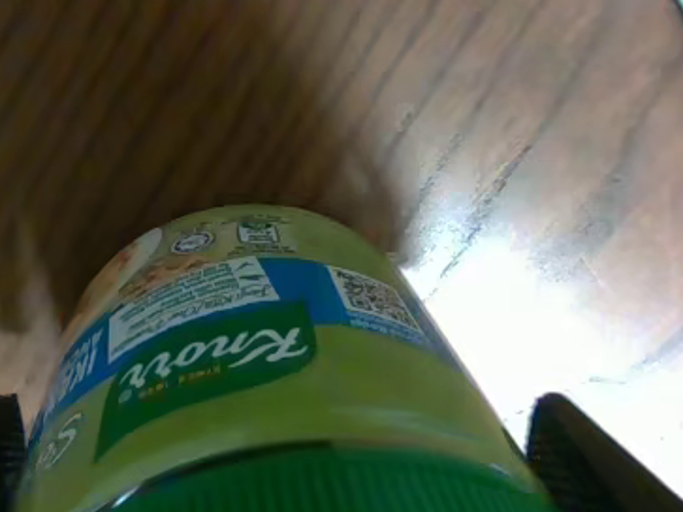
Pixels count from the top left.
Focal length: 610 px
Q: How much is the distance from point column 584, row 364 to point column 305, row 413 (centimeters)? A rough figure will do.
A: Roughly 10 cm.
Q: Need the closer of point column 657, row 298 and point column 305, row 413 to the camera.
A: Point column 305, row 413.
Q: What's the z-distance of point column 450, row 266 from the camera (centimeters)? A rough figure will do.
A: Roughly 12 cm.
Q: From the camera, how far is point column 204, row 445 (centimeters)? A rough figure will do.
A: Roughly 6 cm.
Q: How far from the camera would you say point column 275, row 14 is (centimeters)? A rough figure will do.
A: Roughly 10 cm.
Q: For this image, determine the depth of point column 38, row 307. Measure in centimeters. A rough figure will do.
A: Roughly 11 cm.
Q: Find out if point column 584, row 364 is farther than 30 cm from the camera
Reply YES or NO.
A: NO.
